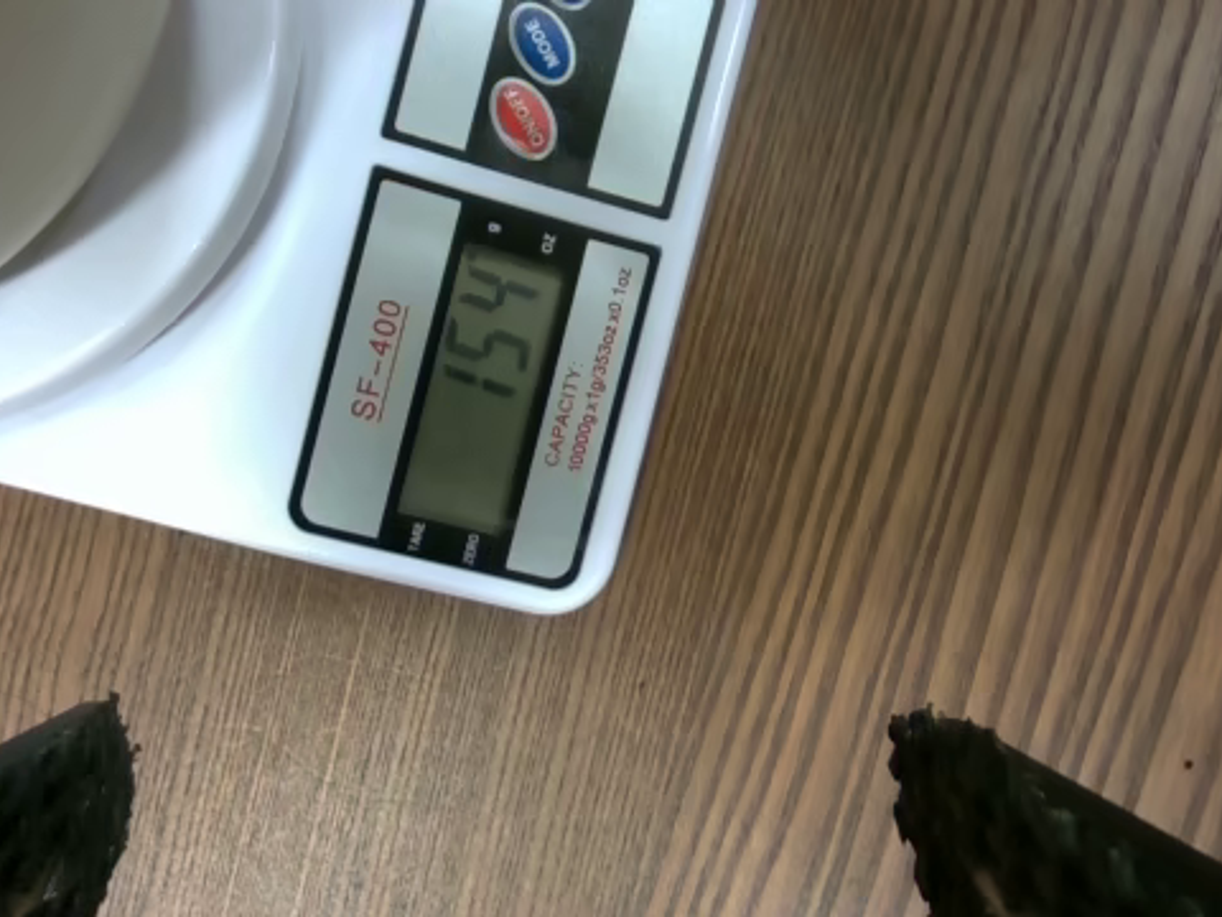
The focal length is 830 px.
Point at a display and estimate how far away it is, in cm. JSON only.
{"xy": [507, 289], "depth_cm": 15.4}
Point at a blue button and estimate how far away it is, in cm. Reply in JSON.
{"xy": [540, 36], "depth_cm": 15.2}
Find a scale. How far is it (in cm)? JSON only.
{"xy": [309, 355], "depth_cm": 15.0}
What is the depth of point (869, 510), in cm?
17.4
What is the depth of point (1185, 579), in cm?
17.5
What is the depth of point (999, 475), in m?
0.17
